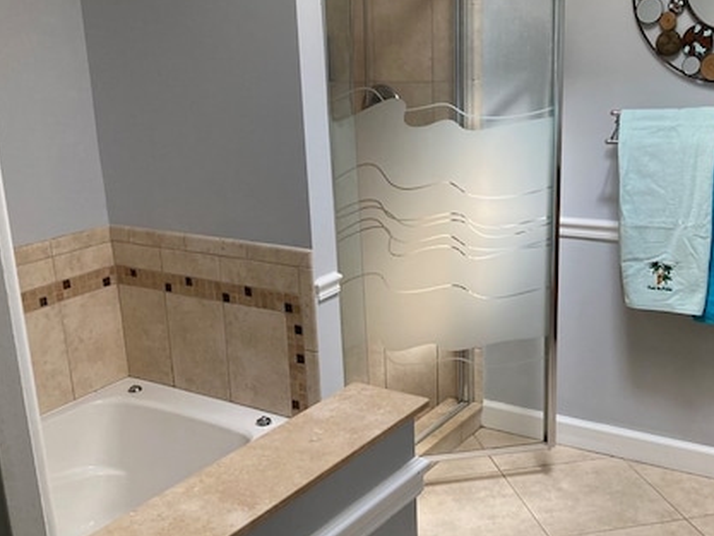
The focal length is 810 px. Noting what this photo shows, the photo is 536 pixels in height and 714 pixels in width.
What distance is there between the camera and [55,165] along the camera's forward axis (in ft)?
7.47

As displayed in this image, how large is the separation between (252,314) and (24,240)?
0.64 meters

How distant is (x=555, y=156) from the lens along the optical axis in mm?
2568

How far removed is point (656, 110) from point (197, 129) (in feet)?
4.53

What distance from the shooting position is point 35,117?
2220 mm

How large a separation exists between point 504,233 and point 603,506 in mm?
951

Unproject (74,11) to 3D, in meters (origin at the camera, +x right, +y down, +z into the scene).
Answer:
(-0.78, -0.71, 2.30)

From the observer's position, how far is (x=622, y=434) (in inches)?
113

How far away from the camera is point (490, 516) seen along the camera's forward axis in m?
2.59

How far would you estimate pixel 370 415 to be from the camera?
46.0 inches

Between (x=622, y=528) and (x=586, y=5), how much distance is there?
1.65m

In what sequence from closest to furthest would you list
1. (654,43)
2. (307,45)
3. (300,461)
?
(300,461)
(307,45)
(654,43)

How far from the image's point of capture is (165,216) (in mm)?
2323

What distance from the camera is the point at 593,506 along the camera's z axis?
8.55 feet

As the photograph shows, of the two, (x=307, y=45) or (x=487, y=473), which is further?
(x=487, y=473)

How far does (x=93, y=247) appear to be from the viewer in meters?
2.40

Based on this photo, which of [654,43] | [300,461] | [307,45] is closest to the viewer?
[300,461]

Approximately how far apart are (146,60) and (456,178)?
3.25 ft

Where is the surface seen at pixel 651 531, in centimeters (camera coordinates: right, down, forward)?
(91, 82, 244)

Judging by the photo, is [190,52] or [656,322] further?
[656,322]

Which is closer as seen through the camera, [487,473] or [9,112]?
[9,112]

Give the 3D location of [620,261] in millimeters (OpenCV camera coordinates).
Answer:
(863, -22, 2628)

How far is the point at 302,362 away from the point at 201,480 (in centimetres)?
116
